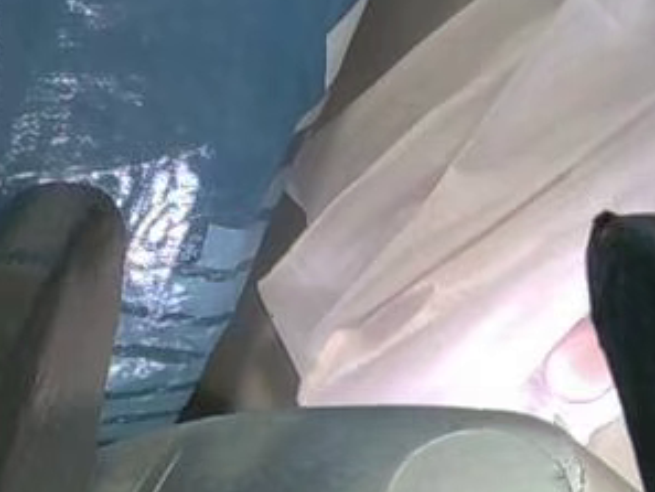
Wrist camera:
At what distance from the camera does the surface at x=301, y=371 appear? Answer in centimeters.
About 72.0 centimeters.
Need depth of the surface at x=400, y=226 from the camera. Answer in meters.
The depth is 0.612 meters.
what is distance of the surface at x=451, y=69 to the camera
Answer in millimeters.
I'd say 579 millimeters.
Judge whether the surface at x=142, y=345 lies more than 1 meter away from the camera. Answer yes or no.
no
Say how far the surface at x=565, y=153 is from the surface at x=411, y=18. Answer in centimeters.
About 17.3 centimeters apart.
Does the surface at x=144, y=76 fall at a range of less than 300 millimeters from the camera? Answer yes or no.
no
